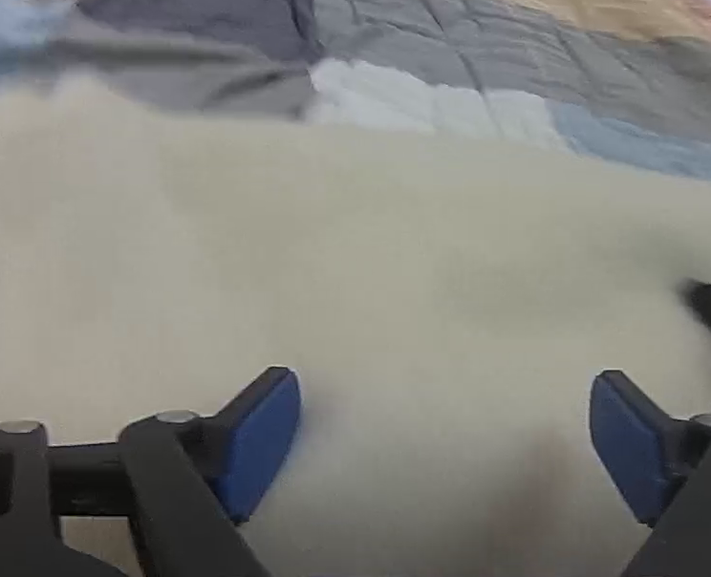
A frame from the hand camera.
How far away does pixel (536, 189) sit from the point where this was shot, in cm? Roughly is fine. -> 24
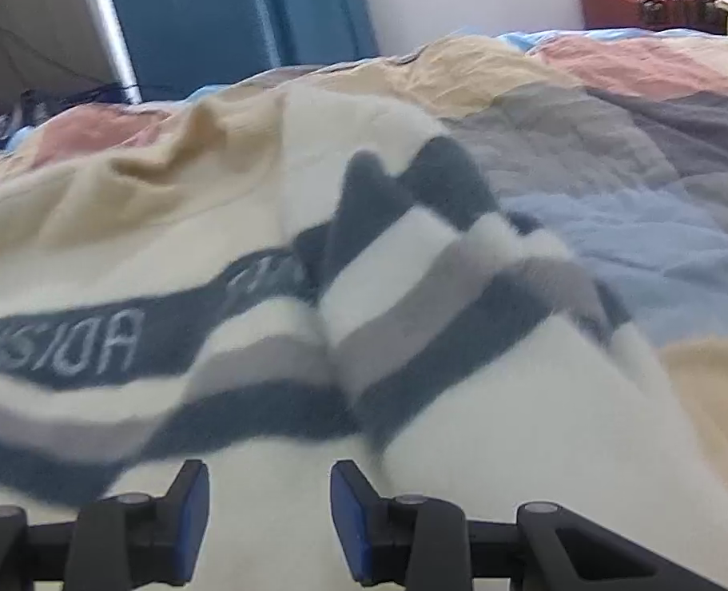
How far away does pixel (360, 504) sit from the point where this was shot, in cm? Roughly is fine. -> 10
